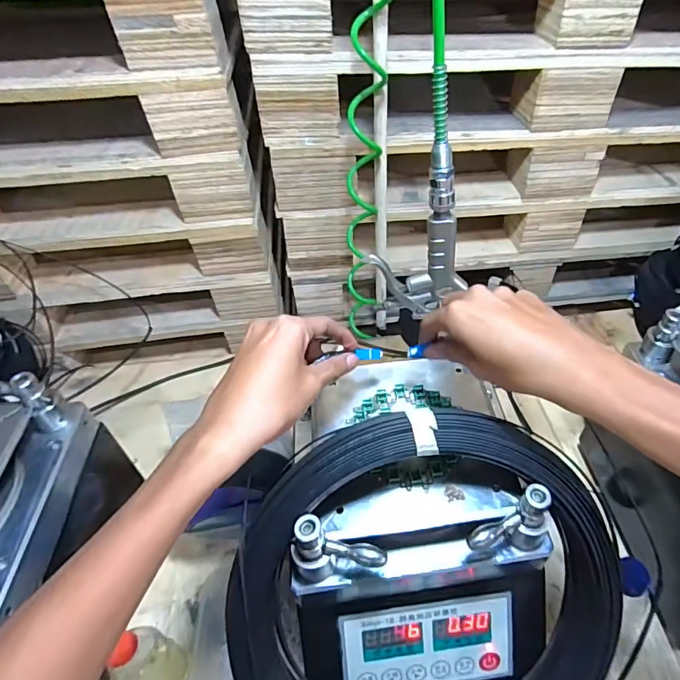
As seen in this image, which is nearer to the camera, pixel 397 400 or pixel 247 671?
pixel 247 671

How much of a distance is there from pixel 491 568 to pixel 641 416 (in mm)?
244

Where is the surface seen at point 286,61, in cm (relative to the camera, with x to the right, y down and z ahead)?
(-7.1, -39.5, 63.8)

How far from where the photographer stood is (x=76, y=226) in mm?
858

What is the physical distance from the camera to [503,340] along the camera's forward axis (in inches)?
12.02

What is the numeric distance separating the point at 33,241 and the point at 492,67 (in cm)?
81.1

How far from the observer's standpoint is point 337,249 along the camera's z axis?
2.806 feet

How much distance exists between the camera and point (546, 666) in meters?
0.39

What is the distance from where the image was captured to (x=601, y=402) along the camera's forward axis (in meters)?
0.27

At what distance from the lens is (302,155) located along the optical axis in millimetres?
732

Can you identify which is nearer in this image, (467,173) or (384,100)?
(384,100)

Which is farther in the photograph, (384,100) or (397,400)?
(384,100)

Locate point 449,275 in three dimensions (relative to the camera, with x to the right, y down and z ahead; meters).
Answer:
(0.110, -0.065, 0.435)

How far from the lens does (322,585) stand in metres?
0.38

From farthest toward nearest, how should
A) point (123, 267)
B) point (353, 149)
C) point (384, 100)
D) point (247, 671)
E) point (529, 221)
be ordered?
point (123, 267) → point (529, 221) → point (353, 149) → point (384, 100) → point (247, 671)

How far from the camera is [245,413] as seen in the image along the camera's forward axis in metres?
0.32

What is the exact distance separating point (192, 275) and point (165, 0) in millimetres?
457

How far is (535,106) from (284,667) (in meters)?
0.79

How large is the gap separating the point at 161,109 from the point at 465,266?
0.58 m

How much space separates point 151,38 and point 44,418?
0.50 m

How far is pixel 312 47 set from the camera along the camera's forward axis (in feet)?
2.06

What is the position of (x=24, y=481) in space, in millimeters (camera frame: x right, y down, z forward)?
(-288, 129, 471)

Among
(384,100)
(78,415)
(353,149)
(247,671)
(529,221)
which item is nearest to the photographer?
(247,671)
